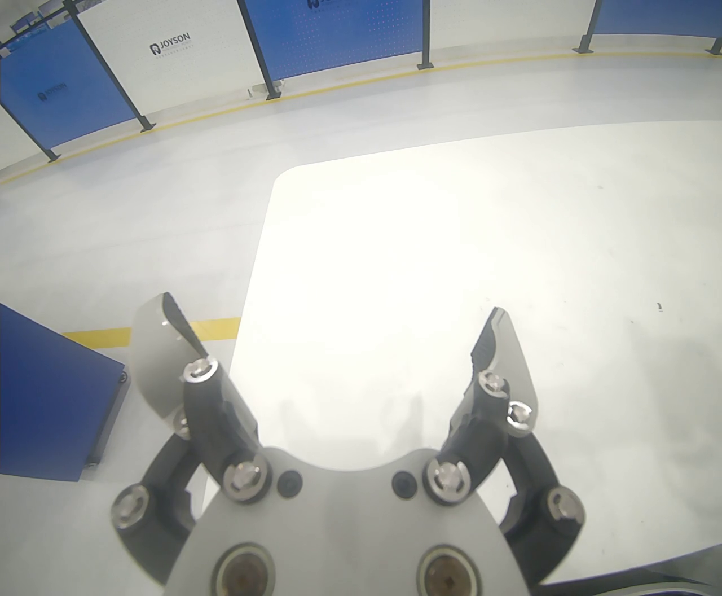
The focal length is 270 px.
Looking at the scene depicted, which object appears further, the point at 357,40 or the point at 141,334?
the point at 357,40

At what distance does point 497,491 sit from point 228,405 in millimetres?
243

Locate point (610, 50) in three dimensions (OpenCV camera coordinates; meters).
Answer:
(2.312, -2.201, 2.063)

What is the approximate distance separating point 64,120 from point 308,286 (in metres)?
4.059

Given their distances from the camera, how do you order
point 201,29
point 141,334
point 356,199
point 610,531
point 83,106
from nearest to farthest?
point 141,334, point 610,531, point 356,199, point 201,29, point 83,106

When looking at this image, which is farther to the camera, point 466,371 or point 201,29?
point 201,29

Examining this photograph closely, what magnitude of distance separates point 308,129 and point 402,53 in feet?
4.007

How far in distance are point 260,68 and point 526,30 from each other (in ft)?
7.844

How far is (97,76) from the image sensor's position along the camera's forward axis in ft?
7.253

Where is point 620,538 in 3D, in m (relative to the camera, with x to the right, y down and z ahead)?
(0.206, 0.184, 0.177)

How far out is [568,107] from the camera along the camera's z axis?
1.722 m

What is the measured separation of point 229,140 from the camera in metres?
2.279

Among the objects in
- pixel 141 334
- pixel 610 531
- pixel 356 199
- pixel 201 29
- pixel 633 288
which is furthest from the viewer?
pixel 201 29

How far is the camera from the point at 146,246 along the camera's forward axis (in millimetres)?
1652

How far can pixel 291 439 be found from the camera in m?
0.263

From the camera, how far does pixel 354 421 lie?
0.861 feet

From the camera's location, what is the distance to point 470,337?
289 mm

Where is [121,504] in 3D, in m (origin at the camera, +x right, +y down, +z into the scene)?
(-0.056, 0.051, 0.061)

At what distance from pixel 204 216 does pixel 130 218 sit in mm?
658

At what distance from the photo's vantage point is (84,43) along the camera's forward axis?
77.26 inches

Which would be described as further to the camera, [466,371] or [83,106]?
[83,106]

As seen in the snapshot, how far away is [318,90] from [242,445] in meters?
3.231

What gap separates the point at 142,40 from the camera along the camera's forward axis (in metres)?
2.102
